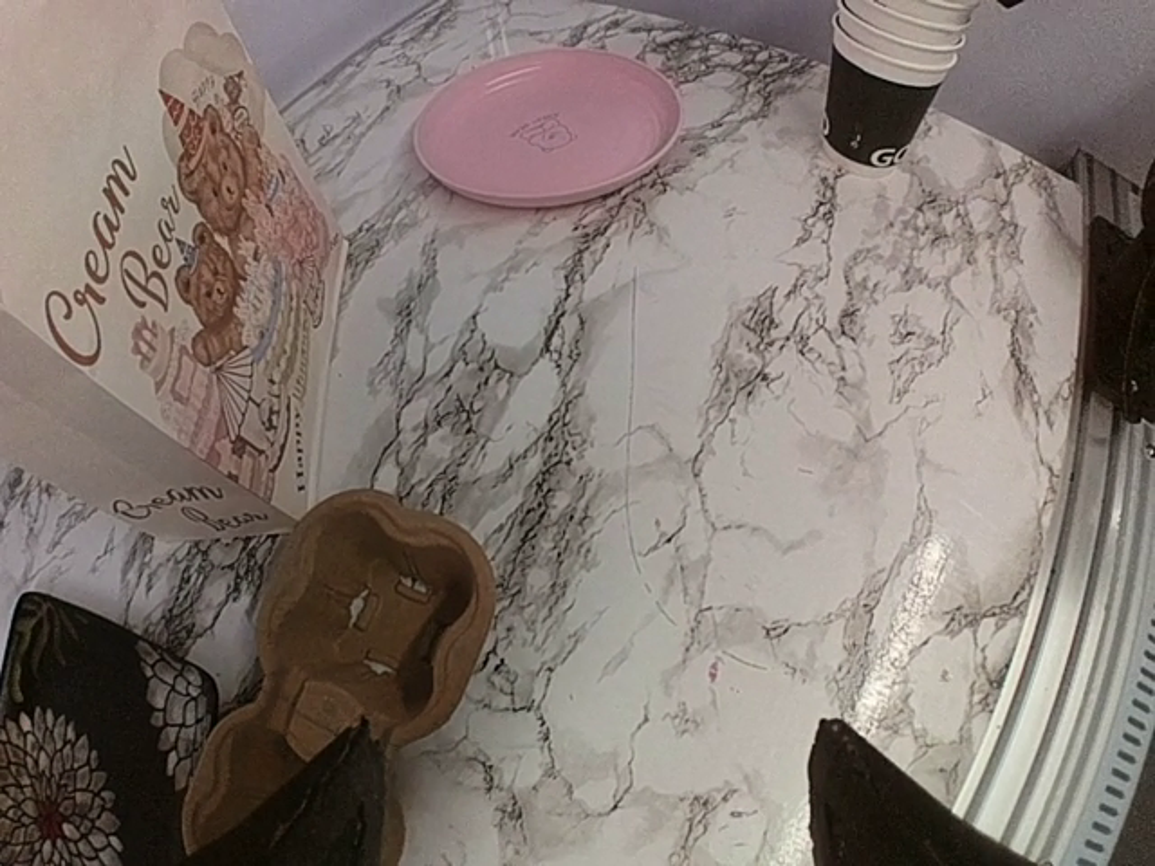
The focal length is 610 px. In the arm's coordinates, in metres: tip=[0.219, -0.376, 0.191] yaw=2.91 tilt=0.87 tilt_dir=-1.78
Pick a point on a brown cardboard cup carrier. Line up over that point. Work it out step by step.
Brown cardboard cup carrier: pixel (374, 621)
Spot straight below the gripper: (610, 732)
Gap right in the picture ≈ -0.116 m
Gap up in the picture ≈ 0.052 m
Picture right, in the arm's axes = (cos(yaw), sin(yaw)) = (cos(2.91), sin(2.91)) = (-0.973, 0.230)
Picture up, in the arm's axes = (-sin(yaw), cos(yaw)) = (-0.230, -0.973)
Move = gap right · picture right + gap up · picture up = -0.116 · (-0.973, 0.230) + 0.052 · (-0.230, -0.973) = (0.101, -0.077) m
Target = tip + move = (0.219, -0.376) + (0.101, -0.077) = (0.320, -0.453) m
Distance to move = √(0.101² + (-0.077)²) = 0.127 m
Lined up already (within 0.02 m)? 0.127 ≥ 0.02, so no
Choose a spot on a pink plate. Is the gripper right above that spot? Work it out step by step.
Pink plate: pixel (551, 127)
Spot straight below the gripper: (610, 732)
Gap right in the picture ≈ -0.032 m
Gap up in the picture ≈ 0.411 m
Picture right, in the arm's axes = (cos(yaw), sin(yaw)) = (cos(2.91), sin(2.91)) = (-0.973, 0.230)
Picture up, in the arm's axes = (-sin(yaw), cos(yaw)) = (-0.230, -0.973)
Move = gap right · picture right + gap up · picture up = -0.032 · (-0.973, 0.230) + 0.411 · (-0.230, -0.973) = (-0.063, -0.407) m
Target = tip + move = (0.219, -0.376) + (-0.063, -0.407) = (0.156, -0.783) m
Distance to move = √((-0.063)² + (-0.407)²) = 0.412 m
Lined up (within 0.02 m)? 0.412 ≥ 0.02, so no
